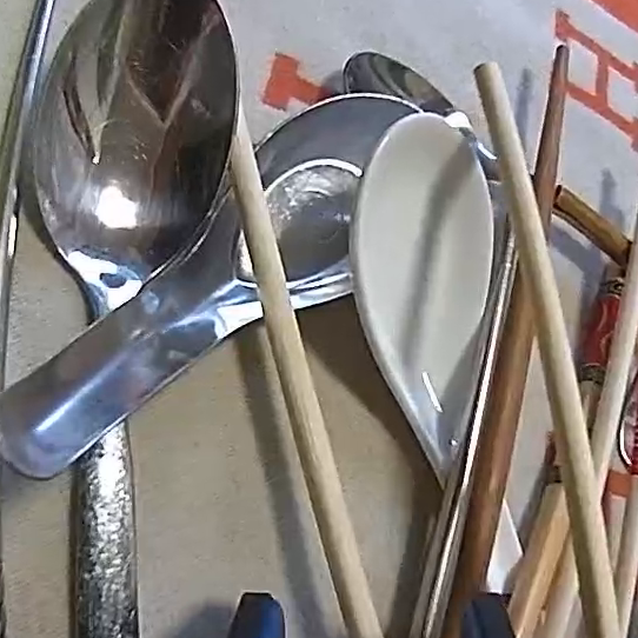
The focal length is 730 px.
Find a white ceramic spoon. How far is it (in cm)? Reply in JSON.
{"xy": [423, 237], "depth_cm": 14.9}
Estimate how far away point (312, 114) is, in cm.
15.0
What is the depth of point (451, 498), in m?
0.154
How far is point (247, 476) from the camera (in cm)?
13.9
